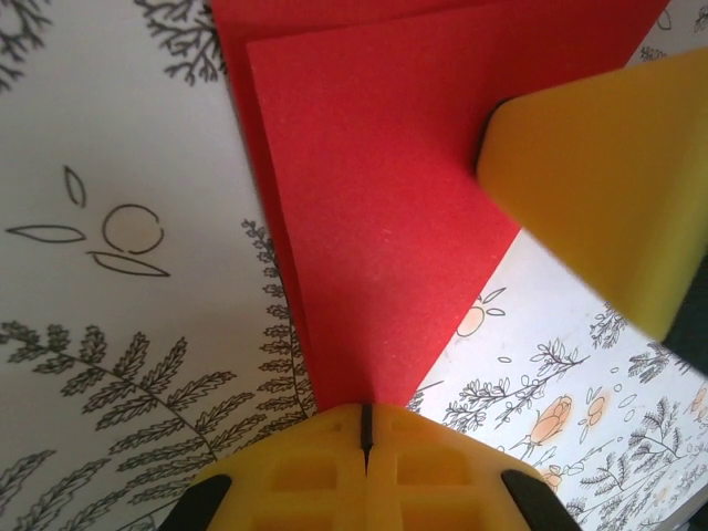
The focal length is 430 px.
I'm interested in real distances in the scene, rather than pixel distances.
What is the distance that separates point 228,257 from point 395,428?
0.04 meters

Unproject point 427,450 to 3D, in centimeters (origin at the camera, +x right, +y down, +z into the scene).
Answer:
(1.1, 3.0, 7.0)

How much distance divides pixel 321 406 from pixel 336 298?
0.079 ft

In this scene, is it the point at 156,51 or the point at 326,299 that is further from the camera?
the point at 326,299

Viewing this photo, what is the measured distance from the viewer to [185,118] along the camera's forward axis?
57 millimetres

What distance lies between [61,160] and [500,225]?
7.7 centimetres

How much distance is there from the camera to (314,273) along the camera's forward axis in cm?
7.5

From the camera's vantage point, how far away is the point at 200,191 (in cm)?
6.1

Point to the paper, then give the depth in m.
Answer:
(375, 199), 0.074 m

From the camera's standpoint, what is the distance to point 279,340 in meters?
0.08

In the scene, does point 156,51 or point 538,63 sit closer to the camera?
point 156,51

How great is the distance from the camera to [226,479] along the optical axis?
0.205 feet

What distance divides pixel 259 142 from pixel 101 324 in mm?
35

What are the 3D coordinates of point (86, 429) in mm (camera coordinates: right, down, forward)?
(-42, 25, 65)

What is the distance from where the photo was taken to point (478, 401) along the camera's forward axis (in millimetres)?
115

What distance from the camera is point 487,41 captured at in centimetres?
7.3

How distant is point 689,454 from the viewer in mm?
238
